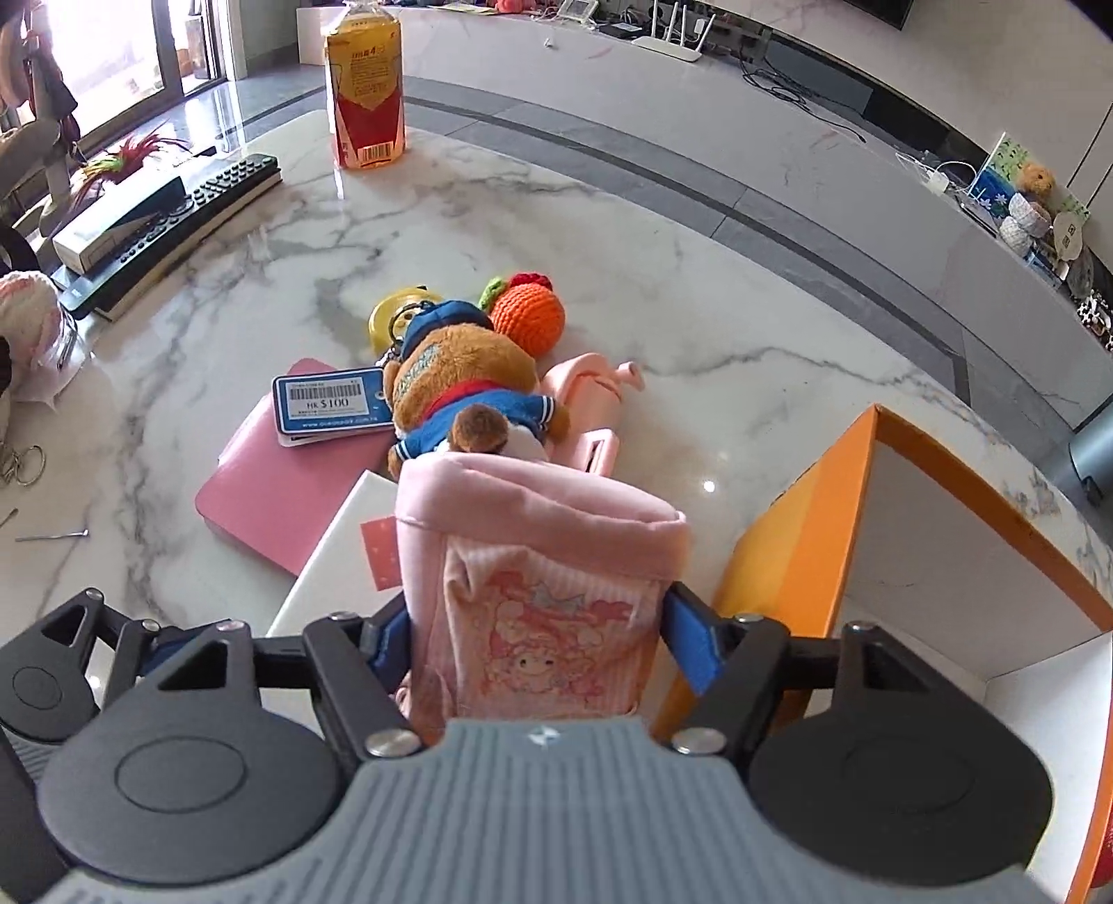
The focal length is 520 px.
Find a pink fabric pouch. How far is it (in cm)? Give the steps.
Pixel: (549, 598)
Edges: (404, 597), (668, 588)
Apparent size = √((668 - 404)² + (597 - 588)²) = 264 px
Real size ≈ 5.9 cm
Distance = focal length · real size / apparent size = 520 · 5.9 / 264 = 11.6 cm
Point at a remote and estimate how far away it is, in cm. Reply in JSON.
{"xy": [174, 229], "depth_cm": 29.5}
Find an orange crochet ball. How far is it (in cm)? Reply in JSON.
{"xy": [525, 316], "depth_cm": 26.4}
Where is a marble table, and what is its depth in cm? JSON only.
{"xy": [626, 264], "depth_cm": 35.5}
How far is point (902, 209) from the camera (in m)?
1.058
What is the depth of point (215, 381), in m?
0.261
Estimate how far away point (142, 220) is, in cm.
29.4
